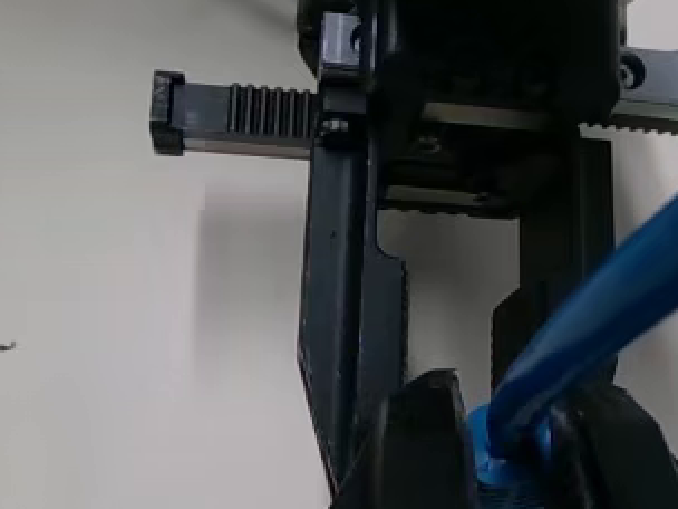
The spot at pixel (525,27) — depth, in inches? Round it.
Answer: Measured from the camera, the spot at pixel (525,27) is 5 inches away.
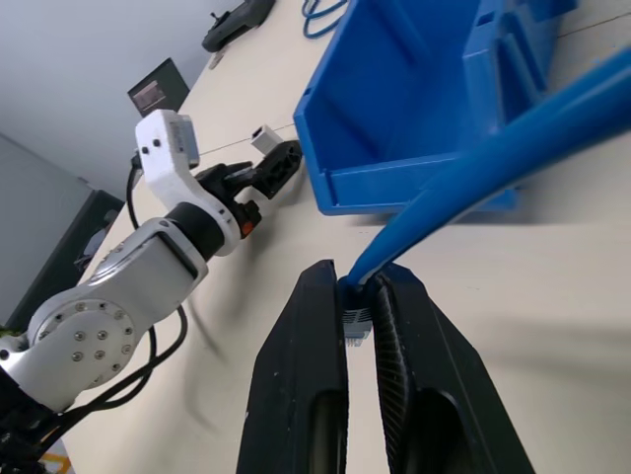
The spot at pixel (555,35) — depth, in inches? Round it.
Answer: Measured from the camera, the spot at pixel (555,35) is 9 inches away.
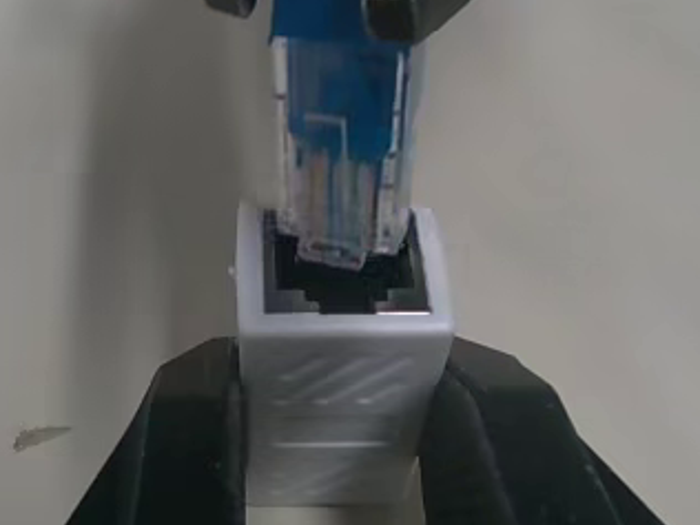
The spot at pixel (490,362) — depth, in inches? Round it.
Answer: Measured from the camera, the spot at pixel (490,362) is 3 inches away.
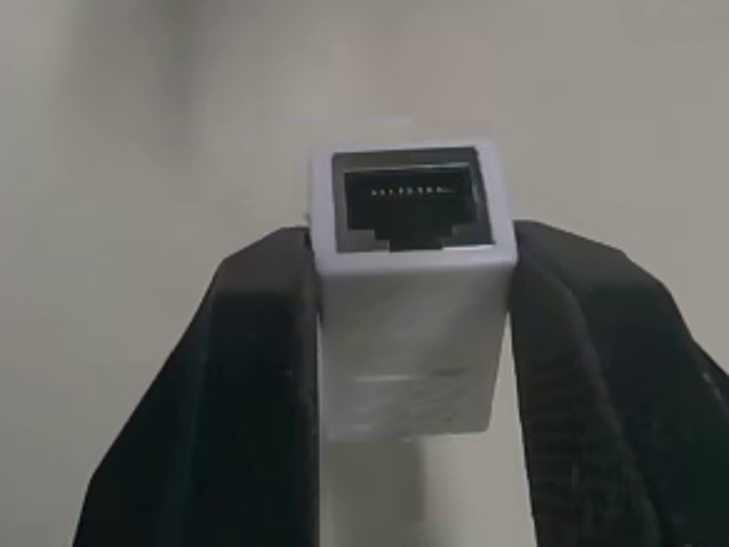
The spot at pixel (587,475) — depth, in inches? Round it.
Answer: Measured from the camera, the spot at pixel (587,475) is 3 inches away.
